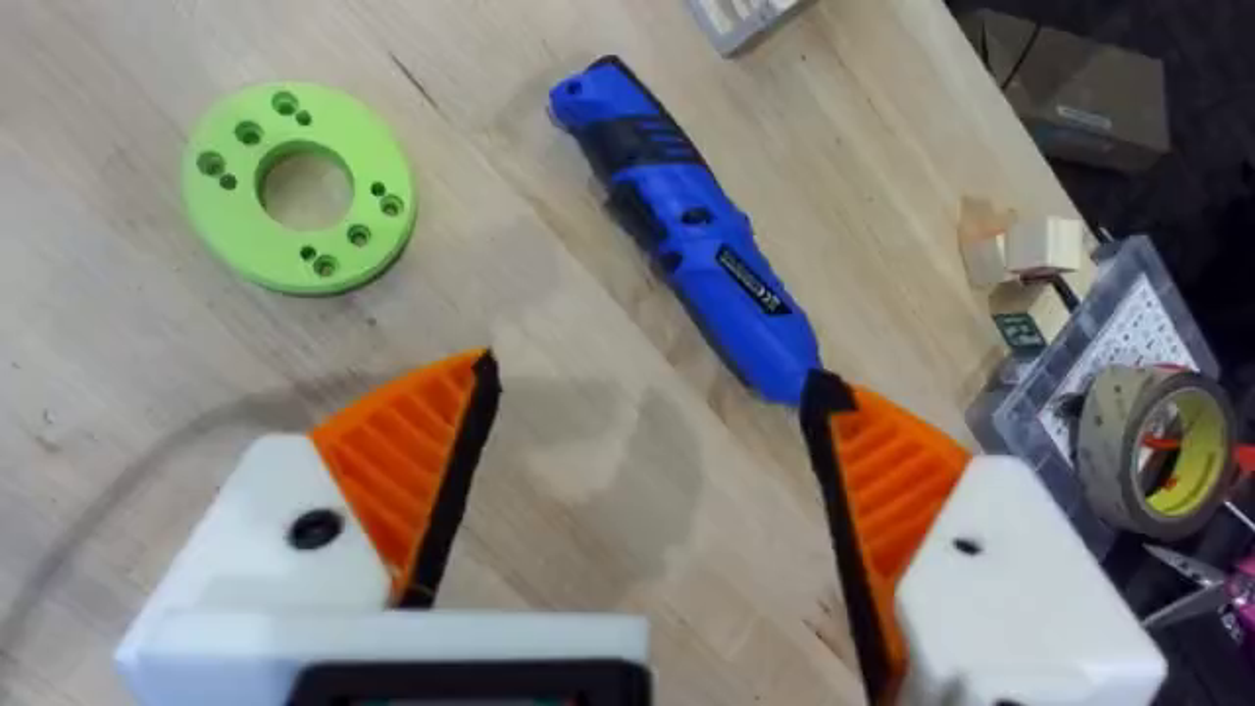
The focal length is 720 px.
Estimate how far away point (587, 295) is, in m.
0.37
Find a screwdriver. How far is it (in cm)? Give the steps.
Position in the image: (685, 232)
Edges: (654, 261), (733, 202)
Apparent span = sqrt((733 - 654)^2 + (261 - 202)^2) = 99 px
Physical span: about 4.9 cm
Distance = focal length * physical span / apparent span = 720 * 4.9 / 99 = 35.6 cm
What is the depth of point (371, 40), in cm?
32.9
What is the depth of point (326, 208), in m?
0.32
